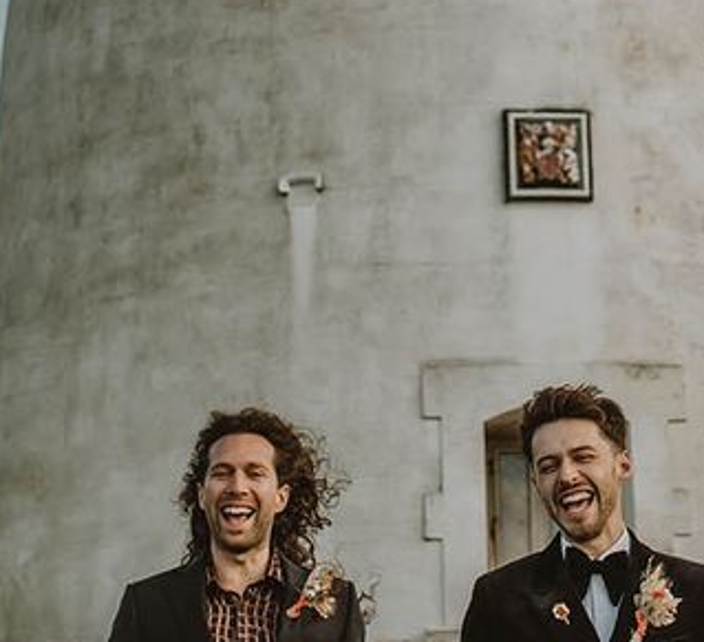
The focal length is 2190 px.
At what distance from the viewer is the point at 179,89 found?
1488 cm

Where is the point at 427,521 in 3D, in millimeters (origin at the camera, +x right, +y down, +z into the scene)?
(465, 1249, 13589)

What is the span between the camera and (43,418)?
589 inches

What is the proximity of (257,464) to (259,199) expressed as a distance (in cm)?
973

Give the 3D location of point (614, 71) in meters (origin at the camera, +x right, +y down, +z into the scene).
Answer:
(1.73, -1.64, 14.40)

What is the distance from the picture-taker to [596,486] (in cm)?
449

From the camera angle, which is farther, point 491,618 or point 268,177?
point 268,177

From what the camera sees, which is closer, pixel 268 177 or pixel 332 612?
pixel 332 612

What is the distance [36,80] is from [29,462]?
284 cm

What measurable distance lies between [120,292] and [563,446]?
1049 cm

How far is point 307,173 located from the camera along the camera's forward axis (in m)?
14.4

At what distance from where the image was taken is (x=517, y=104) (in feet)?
46.9

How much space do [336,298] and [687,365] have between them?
90.3 inches

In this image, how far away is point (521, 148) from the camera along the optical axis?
46.6 feet

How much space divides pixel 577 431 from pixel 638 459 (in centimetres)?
941

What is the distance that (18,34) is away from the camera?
1638cm

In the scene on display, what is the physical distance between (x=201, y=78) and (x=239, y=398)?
7.23 feet

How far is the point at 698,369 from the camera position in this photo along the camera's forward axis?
14.0m

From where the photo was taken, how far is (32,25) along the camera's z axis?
16165 millimetres

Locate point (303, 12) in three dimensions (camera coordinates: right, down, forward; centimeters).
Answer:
(-32, -204, 1464)
